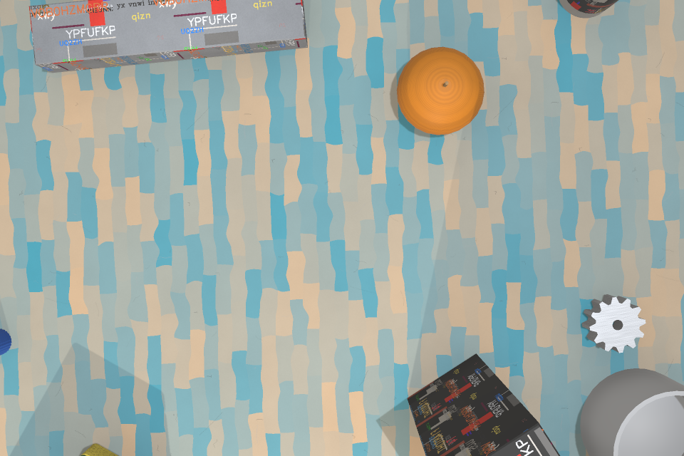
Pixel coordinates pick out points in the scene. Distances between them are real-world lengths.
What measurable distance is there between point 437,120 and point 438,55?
0.148ft

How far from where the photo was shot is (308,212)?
24.73 inches

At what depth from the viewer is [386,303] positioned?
2.065 ft

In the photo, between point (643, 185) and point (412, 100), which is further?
point (643, 185)

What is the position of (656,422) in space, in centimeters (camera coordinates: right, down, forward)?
(23.7, 14.6, 62.7)

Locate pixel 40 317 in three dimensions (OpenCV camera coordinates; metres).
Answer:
(-0.228, 0.068, 0.631)

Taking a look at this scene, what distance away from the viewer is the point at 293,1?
588 mm

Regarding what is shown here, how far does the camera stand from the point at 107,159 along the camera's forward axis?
2.059ft

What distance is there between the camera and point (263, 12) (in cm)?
58.8

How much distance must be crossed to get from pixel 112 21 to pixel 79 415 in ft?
0.96

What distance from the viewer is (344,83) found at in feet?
2.05

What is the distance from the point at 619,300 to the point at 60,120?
1.441ft

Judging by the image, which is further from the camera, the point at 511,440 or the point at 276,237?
the point at 276,237

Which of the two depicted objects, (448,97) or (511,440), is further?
(448,97)

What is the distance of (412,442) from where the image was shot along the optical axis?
63.2 cm

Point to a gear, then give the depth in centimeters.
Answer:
[620,327], 61.3 centimeters

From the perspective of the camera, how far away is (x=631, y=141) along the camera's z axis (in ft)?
2.05

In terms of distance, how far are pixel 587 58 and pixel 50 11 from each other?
39.3 cm
